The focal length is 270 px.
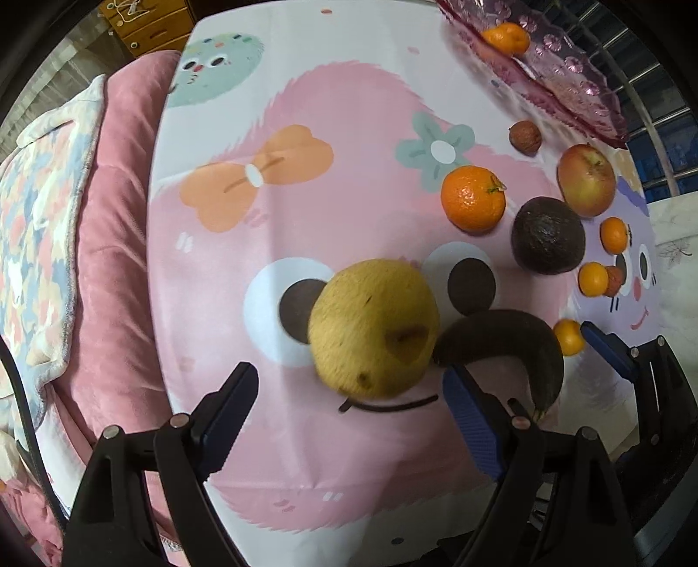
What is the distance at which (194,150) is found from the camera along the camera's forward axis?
15.7 cm

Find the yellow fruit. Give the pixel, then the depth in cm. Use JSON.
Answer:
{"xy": [374, 327], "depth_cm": 11.0}

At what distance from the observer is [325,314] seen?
0.119 meters

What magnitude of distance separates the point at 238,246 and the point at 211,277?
0.090 ft

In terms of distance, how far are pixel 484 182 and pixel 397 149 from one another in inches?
2.64

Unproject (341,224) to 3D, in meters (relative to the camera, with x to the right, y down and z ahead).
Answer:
(-0.004, -0.045, 0.166)

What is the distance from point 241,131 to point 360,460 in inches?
10.01

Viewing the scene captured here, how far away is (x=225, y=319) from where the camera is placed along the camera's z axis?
0.525 feet

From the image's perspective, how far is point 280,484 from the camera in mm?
163

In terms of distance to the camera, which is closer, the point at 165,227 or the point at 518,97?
the point at 165,227

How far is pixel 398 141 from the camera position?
169mm

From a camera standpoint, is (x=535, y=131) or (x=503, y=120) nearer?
(x=535, y=131)

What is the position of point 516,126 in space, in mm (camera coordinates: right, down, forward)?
(142, -143, 159)

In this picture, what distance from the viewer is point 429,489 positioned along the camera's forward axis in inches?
6.80

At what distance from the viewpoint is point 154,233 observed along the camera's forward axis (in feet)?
0.510

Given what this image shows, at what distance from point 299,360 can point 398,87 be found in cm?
22.3

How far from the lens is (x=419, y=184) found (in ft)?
0.557

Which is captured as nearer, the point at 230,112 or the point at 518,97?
the point at 230,112
